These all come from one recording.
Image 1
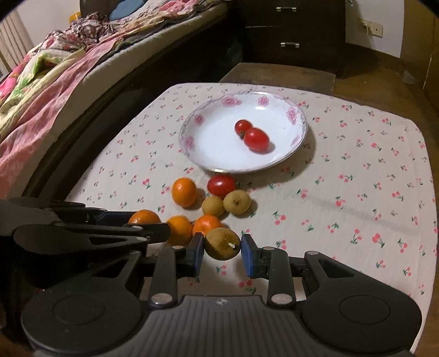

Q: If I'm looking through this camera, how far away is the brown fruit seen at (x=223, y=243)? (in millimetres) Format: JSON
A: {"value_mm": 139}
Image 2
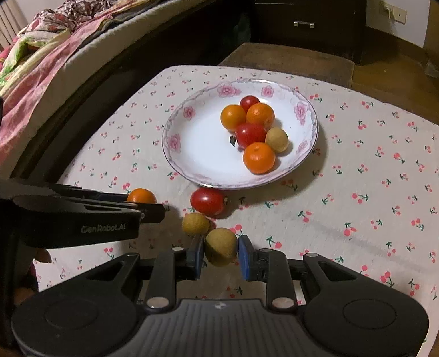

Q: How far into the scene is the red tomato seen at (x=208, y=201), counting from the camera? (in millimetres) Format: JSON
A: {"value_mm": 206}
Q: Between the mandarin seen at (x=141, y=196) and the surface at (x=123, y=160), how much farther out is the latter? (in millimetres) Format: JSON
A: {"value_mm": 96}
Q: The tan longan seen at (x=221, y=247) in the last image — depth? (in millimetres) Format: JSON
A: {"value_mm": 134}
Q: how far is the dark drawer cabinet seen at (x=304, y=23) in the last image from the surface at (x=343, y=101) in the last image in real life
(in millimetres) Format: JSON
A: {"value_mm": 762}
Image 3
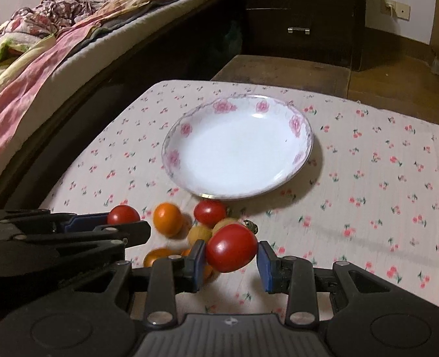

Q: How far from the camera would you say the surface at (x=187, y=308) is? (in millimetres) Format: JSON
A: {"value_mm": 207}
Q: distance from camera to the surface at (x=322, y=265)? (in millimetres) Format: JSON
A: {"value_mm": 206}
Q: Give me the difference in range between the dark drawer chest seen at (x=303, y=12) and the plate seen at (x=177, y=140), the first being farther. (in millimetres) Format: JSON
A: {"value_mm": 454}
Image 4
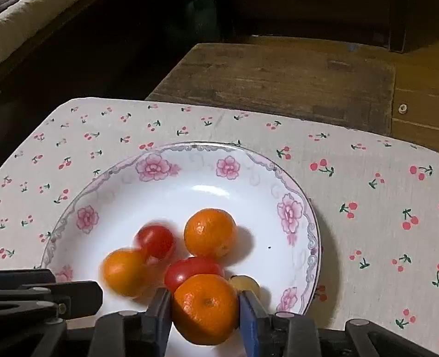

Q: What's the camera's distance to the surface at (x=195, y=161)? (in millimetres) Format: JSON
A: {"value_mm": 267}
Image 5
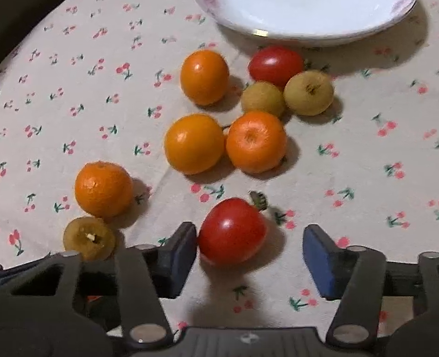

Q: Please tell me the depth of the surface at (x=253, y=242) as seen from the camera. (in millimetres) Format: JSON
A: {"value_mm": 156}
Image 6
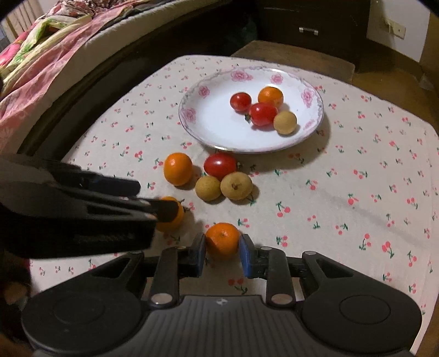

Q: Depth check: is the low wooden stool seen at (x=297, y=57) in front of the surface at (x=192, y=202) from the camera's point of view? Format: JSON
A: {"value": false}
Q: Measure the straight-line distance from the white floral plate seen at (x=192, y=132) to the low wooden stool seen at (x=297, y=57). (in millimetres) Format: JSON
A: {"value_mm": 341}
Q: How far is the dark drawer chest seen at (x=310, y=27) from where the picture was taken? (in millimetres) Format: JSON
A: {"value_mm": 661}
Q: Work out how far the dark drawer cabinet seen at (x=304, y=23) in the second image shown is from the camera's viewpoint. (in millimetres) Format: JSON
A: {"value_mm": 710}
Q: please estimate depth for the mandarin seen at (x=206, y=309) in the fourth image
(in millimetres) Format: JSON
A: {"value_mm": 131}
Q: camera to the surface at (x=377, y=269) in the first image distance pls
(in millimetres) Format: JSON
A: {"value_mm": 161}
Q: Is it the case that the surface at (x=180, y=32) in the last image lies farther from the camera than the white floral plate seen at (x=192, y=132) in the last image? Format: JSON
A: {"value": true}
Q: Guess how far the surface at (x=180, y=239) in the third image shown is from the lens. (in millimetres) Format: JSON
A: {"value_mm": 256}
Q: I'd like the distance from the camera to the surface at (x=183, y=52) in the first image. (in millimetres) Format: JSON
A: {"value_mm": 568}
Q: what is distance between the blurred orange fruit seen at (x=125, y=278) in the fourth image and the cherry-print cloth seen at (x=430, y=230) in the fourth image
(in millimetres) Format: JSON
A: {"value_mm": 211}
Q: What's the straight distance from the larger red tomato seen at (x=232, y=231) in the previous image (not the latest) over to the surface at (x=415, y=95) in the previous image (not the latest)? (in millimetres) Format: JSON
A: {"value_mm": 152}
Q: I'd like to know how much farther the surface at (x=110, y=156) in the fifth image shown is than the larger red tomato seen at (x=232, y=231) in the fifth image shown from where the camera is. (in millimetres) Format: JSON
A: {"value_mm": 70}
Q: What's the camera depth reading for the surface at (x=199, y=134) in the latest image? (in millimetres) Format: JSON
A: {"value_mm": 231}
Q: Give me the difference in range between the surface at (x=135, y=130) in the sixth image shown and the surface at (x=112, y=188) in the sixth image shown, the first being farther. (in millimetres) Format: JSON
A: {"value_mm": 123}
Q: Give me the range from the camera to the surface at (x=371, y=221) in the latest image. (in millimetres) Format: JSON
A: {"value_mm": 169}
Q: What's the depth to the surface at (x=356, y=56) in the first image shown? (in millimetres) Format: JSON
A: {"value_mm": 893}
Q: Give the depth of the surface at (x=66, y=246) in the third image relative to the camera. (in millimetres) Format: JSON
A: {"value_mm": 94}
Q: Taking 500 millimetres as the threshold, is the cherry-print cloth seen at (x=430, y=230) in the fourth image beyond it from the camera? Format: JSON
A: {"value": false}
